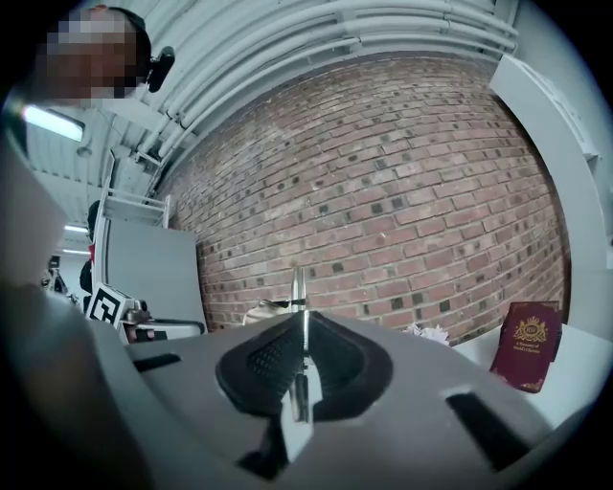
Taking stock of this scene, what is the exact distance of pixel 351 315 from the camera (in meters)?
0.495

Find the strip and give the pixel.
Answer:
(299, 292)

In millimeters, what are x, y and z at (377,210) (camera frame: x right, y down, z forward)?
(263, -116, 499)

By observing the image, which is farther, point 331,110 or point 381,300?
point 331,110

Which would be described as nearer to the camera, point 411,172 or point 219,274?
point 411,172

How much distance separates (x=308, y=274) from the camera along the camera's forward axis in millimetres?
571

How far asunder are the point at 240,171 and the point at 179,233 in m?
0.528

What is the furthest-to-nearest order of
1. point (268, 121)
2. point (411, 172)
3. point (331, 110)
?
1. point (268, 121)
2. point (331, 110)
3. point (411, 172)

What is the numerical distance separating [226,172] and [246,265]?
645 mm

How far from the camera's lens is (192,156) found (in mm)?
1120

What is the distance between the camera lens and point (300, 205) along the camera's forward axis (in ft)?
2.015

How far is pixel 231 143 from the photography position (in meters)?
0.874

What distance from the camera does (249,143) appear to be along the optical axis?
0.792 meters

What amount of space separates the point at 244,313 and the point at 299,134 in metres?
0.984

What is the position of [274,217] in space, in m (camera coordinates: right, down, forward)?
(-0.153, -0.109, 0.656)

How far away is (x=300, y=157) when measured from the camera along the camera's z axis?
0.641 meters

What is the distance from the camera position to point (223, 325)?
0.725 meters

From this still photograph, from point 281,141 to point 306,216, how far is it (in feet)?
1.586
